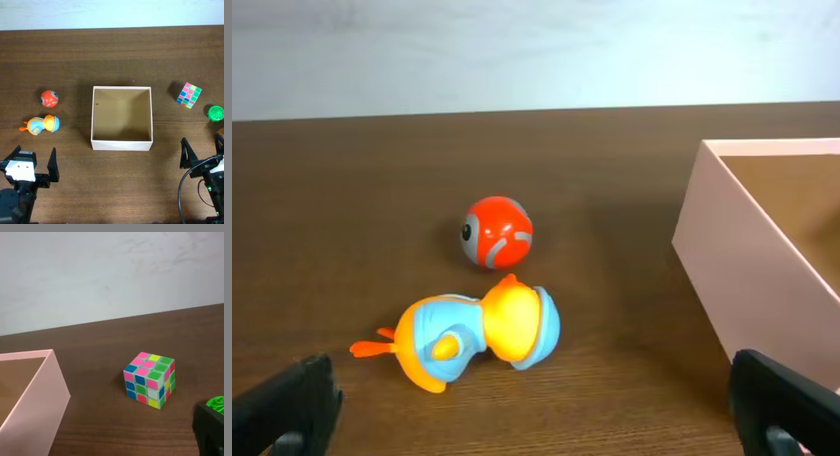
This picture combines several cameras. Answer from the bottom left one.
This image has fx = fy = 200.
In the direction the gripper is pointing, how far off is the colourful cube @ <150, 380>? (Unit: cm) 15.9
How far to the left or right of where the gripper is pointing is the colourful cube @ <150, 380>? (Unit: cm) 8.9 right
